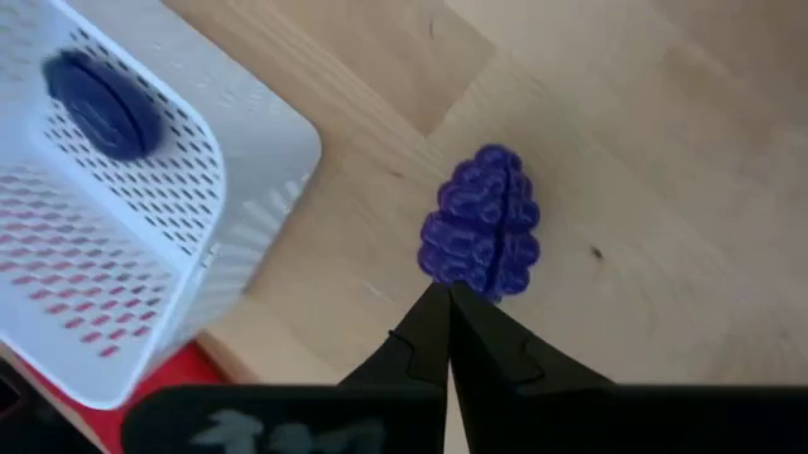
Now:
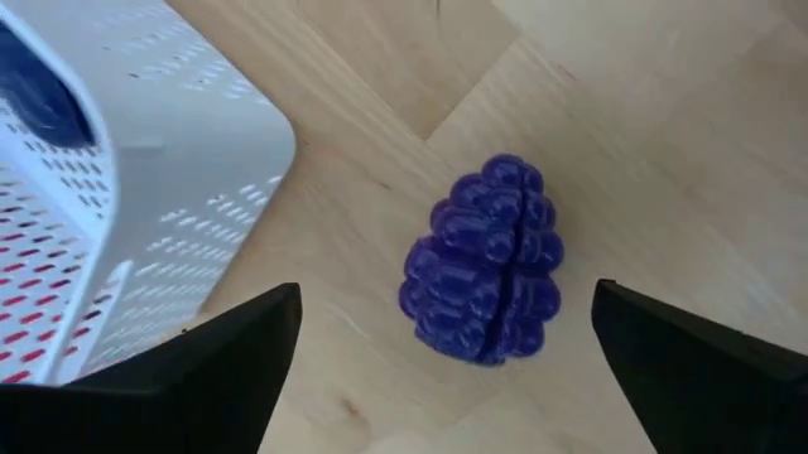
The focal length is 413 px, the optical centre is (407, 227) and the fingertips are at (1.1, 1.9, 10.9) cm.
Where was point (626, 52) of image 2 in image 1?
[579, 62]
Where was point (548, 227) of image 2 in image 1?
[527, 196]
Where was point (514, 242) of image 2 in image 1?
[503, 208]
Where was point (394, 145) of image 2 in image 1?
[402, 142]
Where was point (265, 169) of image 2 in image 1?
[300, 167]
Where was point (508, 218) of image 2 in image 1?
[496, 191]
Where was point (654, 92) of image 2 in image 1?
[600, 91]
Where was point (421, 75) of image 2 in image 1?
[420, 85]
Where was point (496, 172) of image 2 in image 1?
[486, 157]
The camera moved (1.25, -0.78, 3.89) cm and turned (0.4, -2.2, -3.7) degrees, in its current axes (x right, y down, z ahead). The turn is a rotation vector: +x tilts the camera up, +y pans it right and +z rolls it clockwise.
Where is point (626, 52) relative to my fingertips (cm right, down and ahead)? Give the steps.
Match in image 1: (579, 62)
Lens distortion: small
With the camera's turn undone = (579, 62) rotated by (-0.4, 2.2, 3.7) degrees = (608, 75)
Parallax in y = 75 − 52 = 23 px
Pixels from centre = 75 − 227 = -152 px
Depth = (focal length × move down − pixels from centre × move ahead) ÷ parallax = (413 × (-0.78) − (-152) × 3.89) ÷ 23 = (-322.14 − (-591.28)) ÷ 23 = 269.14 ÷ 23 = 11.7 cm
Right of the camera = (x − centre x) × depth ÷ focal length = (626 − 407) × 11.7 ÷ 413 = 6.2 cm
Down from the camera = (y − centre y) × depth ÷ focal length = (52 − 227) × 11.7 ÷ 413 = -5.0 cm
Offset = (right, down, depth) − fingertips = (6.2, -5.0, 11.7) − (1.1, 1.9, 10.9) = (5.1, -6.9, 0.8) cm
Would closing now pinch that exact spot? no
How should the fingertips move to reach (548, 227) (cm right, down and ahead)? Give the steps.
Match in image 1: (527, 196)
Lens distortion: small
With the camera's turn undone = (527, 196) rotated by (-0.4, 2.2, 3.7) degrees = (546, 207)
Parallax in y = 207 − 227 = -20 px
Pixels from centre = 207 − 227 = -20 px
Depth = (focal length × move down − pixels from centre × move ahead) ÷ parallax = (413 × (-0.78) − (-20) × 3.89) ÷ (-20) = (-322.14 − (-77.8)) ÷ (-20) = -244.34 ÷ (-20) = 12.2 cm
Right of the camera = (x − centre x) × depth ÷ focal length = (548 − 407) × 12.2 ÷ 413 = 4.2 cm
Down from the camera = (y − centre y) × depth ÷ focal length = (227 − 227) × 12.2 ÷ 413 = 0.0 cm
Offset = (right, down, depth) − fingertips = (4.2, 0.0, 12.2) − (1.1, 1.9, 10.9) = (3.1, -1.9, 1.3) cm
Would closing now pinch that exact spot? no
